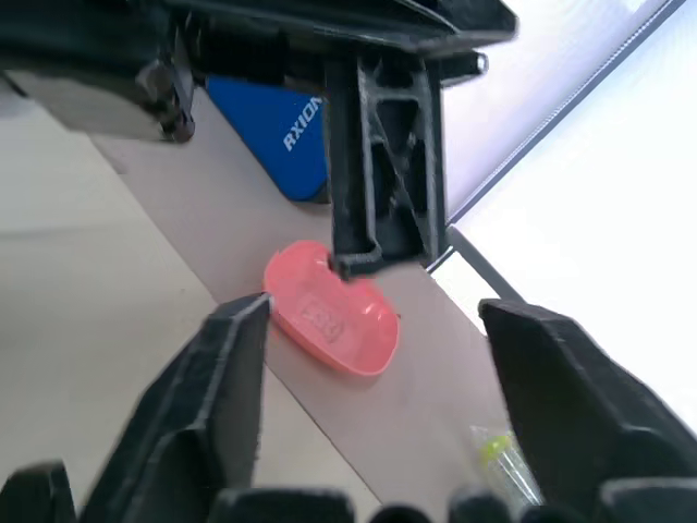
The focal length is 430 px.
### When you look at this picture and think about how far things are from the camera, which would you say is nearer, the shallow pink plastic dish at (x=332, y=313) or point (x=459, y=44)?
point (x=459, y=44)

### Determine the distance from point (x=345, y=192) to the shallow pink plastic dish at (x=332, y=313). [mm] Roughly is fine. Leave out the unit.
343

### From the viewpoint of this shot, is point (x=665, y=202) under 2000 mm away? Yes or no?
Yes

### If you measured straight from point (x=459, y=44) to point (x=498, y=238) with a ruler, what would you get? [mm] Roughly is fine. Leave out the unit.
816

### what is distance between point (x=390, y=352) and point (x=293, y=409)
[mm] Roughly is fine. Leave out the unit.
128

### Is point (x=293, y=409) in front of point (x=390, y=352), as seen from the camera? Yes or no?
Yes

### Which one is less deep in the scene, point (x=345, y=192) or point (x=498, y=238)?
point (x=345, y=192)

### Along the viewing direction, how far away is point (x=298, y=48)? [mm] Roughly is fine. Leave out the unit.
83

